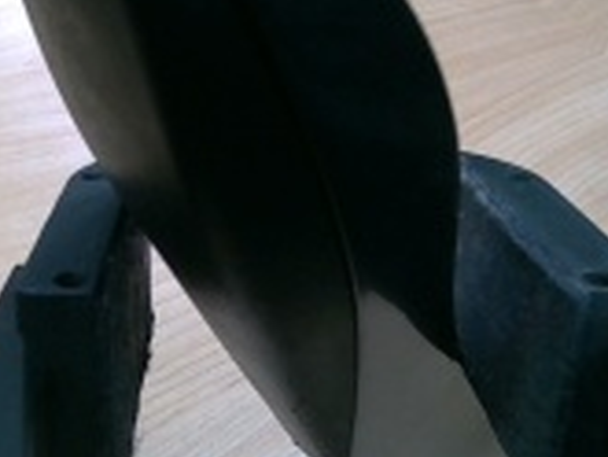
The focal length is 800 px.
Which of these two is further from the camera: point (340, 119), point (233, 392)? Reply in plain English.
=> Point (233, 392), it's more distant.
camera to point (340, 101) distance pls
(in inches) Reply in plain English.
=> 2.5in.
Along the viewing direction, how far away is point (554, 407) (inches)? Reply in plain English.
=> Roughly 3.1in.
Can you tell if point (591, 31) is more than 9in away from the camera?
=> Yep.
